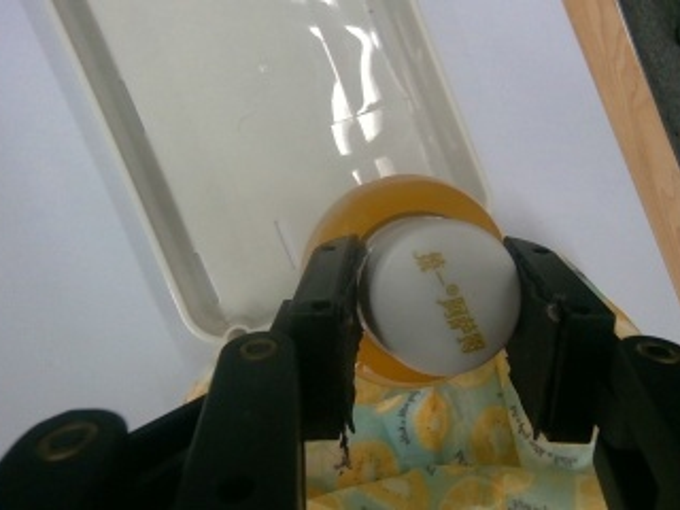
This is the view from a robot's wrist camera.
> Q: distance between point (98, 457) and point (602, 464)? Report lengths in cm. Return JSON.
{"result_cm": 7.1}
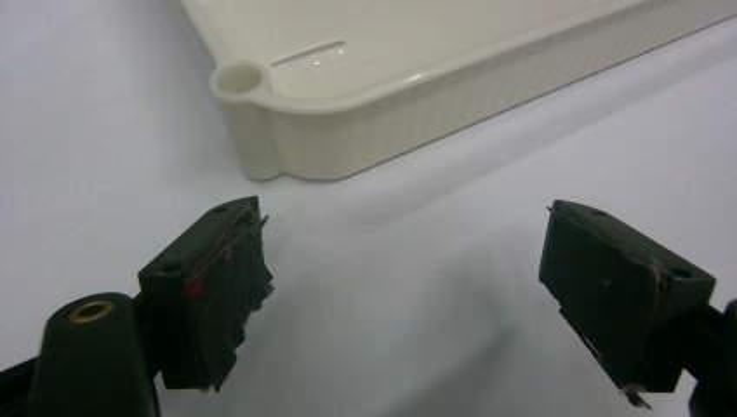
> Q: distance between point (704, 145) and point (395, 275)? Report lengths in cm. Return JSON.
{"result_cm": 14.5}
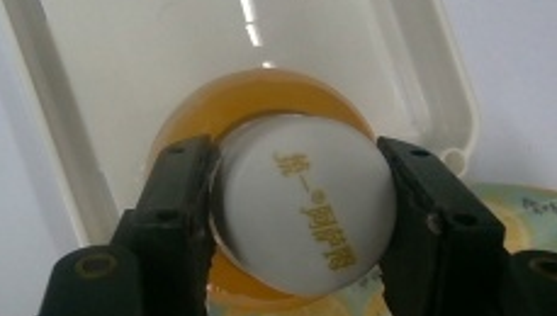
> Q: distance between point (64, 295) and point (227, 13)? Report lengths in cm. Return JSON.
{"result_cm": 23.9}
